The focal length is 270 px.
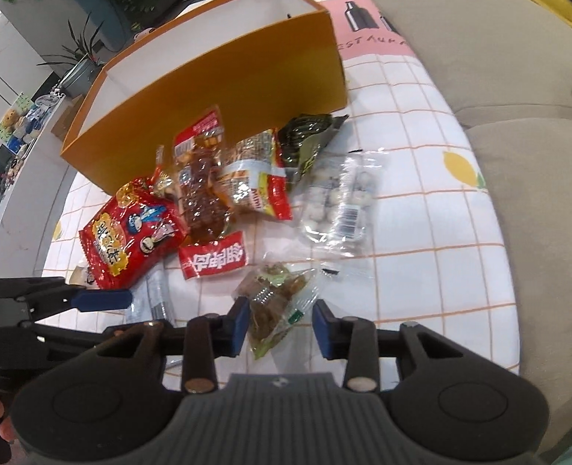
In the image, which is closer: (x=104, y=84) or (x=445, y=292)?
(x=445, y=292)

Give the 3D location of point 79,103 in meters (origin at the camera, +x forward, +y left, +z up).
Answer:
(1.195, 1.241, 0.794)

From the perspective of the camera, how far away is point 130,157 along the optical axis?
0.812 ft

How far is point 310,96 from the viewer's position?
0.808 ft

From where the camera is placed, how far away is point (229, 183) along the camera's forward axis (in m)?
0.205

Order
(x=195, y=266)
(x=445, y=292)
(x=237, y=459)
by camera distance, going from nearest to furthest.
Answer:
1. (x=237, y=459)
2. (x=445, y=292)
3. (x=195, y=266)

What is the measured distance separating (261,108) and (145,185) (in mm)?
133

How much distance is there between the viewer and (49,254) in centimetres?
33.4

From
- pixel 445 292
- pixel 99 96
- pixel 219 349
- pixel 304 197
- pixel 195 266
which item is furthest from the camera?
pixel 99 96

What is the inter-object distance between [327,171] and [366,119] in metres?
0.082

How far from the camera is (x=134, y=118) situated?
21.2cm

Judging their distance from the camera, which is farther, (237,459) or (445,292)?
(445,292)

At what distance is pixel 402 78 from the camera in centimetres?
26.7

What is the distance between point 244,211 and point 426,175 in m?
0.155

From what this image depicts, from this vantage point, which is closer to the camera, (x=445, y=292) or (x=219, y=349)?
(x=219, y=349)

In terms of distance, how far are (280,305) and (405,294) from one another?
0.101 metres

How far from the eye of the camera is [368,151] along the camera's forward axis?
237 millimetres

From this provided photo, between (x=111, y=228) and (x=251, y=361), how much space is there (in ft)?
0.597

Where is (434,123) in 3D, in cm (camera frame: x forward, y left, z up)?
(23.2, -14.7, 10.9)

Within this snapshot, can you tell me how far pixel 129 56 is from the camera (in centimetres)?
30.5

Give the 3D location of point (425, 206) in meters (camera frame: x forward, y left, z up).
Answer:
(0.204, -0.112, 0.021)

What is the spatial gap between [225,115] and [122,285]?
0.189 metres

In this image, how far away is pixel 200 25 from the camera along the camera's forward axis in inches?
12.02
